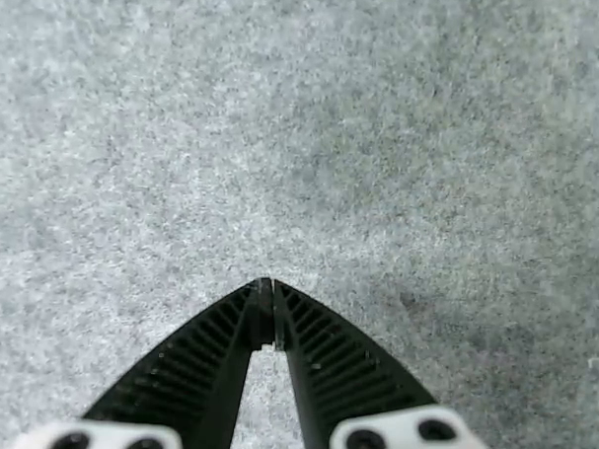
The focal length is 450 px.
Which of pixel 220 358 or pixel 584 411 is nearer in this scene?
pixel 220 358

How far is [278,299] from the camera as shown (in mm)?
122

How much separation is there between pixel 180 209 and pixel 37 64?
67mm

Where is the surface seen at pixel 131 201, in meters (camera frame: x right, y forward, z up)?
(-0.058, 0.155, 0.008)

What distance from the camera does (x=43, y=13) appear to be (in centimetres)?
14.5

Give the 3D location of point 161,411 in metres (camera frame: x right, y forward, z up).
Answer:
(-0.025, 0.081, -0.034)

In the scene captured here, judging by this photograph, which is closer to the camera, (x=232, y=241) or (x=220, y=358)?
(x=220, y=358)

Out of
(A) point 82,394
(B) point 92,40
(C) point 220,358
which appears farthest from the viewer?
(A) point 82,394

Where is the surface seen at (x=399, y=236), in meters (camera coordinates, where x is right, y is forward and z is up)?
(0.034, 0.154, -0.004)

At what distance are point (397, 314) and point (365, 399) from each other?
0.077m

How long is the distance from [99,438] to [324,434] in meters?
0.037

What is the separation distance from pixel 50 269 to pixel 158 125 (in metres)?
0.066

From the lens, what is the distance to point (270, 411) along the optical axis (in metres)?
0.167

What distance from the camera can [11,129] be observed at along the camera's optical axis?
0.152 metres

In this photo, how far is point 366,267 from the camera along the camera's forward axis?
156 millimetres

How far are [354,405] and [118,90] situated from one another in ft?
0.405

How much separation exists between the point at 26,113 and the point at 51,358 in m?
0.089

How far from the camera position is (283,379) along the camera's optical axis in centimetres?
16.4

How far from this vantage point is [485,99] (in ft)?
0.475

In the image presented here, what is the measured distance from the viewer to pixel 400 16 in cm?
14.1

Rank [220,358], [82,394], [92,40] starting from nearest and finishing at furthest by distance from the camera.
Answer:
1. [220,358]
2. [92,40]
3. [82,394]

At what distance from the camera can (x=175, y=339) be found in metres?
0.101
